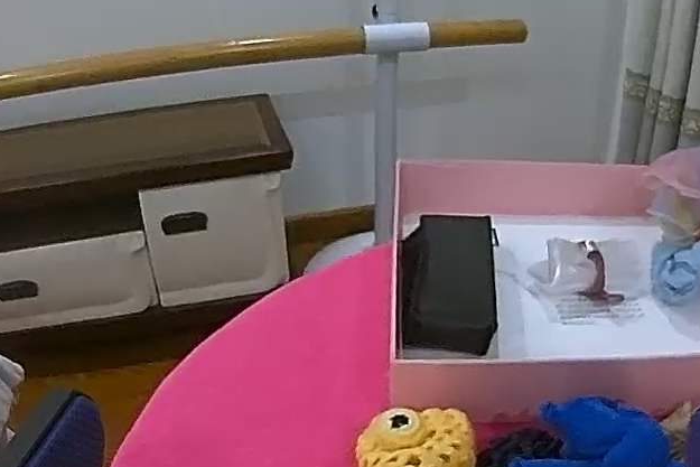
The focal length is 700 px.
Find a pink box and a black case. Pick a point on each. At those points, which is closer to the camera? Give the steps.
Pink box: at (613, 382), depth ≈ 35.6 cm
Black case: at (445, 283), depth ≈ 44.2 cm
Compare the depths: 35.6 < 44.2
Closer: pink box
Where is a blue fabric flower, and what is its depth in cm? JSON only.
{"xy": [680, 272], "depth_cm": 43.9}
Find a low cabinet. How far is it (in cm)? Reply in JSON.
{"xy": [75, 225], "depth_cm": 136.5}
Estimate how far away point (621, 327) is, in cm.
43.9
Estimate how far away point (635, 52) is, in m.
1.76
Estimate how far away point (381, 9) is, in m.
1.44
